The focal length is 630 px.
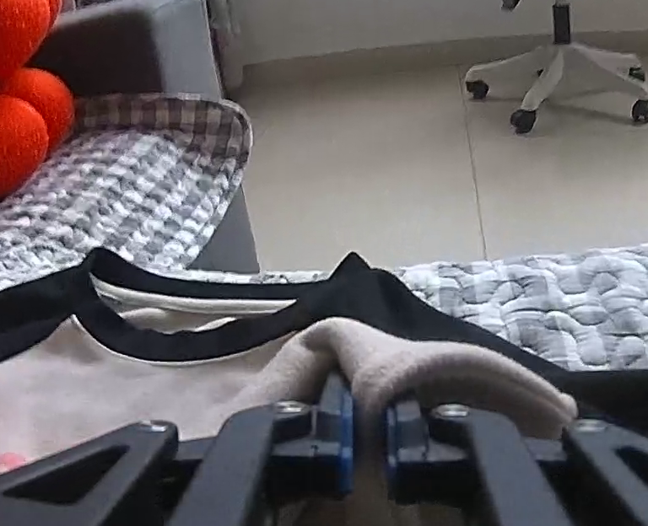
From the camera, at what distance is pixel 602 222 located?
106.4 cm

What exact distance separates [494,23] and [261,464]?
2.113 m

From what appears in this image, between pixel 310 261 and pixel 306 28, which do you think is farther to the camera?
pixel 306 28

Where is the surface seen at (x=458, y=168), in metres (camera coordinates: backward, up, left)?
(-1.350, 0.208, -0.294)

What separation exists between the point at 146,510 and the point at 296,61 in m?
2.168

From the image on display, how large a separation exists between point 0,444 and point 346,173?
4.056 feet

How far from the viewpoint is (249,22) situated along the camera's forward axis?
6.783ft

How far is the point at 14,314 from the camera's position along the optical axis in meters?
0.312

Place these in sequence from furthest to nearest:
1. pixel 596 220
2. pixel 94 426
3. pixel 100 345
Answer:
1. pixel 596 220
2. pixel 100 345
3. pixel 94 426

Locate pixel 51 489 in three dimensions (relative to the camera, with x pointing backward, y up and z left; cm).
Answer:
(-7.5, -3.1, 3.7)

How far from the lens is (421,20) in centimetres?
198.0

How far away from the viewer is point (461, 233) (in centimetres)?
111.6

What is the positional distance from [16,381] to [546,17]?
2.028 metres

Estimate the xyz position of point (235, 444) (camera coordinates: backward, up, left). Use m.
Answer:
(-0.086, -0.026, 0.013)

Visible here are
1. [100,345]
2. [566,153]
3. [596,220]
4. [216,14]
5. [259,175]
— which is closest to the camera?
[100,345]

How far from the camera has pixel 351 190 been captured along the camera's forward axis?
1.343 m

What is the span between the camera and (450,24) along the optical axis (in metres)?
1.969

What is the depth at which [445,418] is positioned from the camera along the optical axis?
0.322ft

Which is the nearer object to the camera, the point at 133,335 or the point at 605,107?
the point at 133,335

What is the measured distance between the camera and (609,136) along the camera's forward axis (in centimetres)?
136.6

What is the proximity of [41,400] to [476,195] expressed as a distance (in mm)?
1072

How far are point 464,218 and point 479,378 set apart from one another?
1073 millimetres

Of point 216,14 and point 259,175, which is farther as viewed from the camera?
point 216,14
